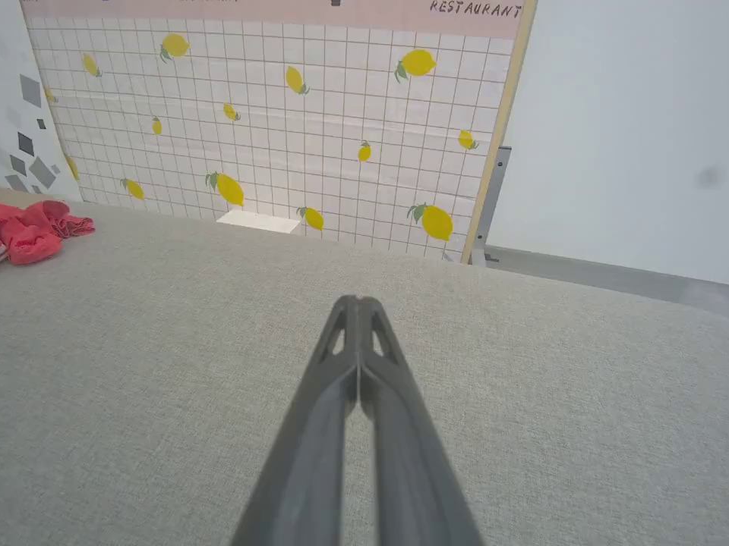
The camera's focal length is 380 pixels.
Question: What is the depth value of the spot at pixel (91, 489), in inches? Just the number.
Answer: 8.5

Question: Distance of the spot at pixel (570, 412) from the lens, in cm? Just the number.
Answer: 29.1

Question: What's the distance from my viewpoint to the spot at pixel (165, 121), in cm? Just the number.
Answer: 97.8

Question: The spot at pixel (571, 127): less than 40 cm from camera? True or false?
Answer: False

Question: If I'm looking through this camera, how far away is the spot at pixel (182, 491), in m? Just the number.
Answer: 0.220

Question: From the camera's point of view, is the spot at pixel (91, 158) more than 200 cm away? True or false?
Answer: False

